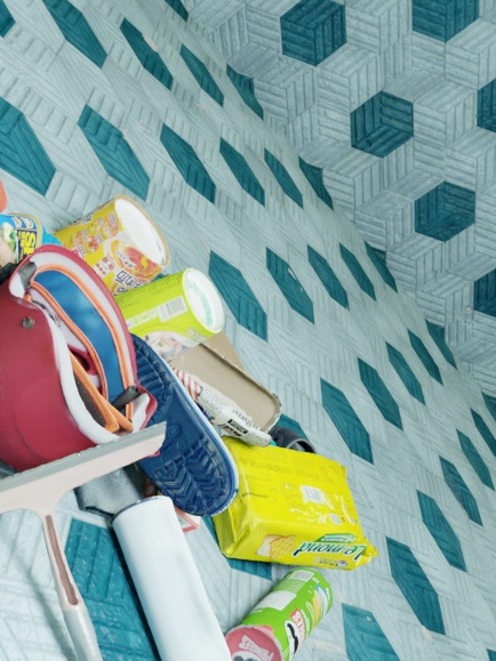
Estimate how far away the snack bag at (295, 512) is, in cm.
133.2
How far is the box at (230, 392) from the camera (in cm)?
127.4
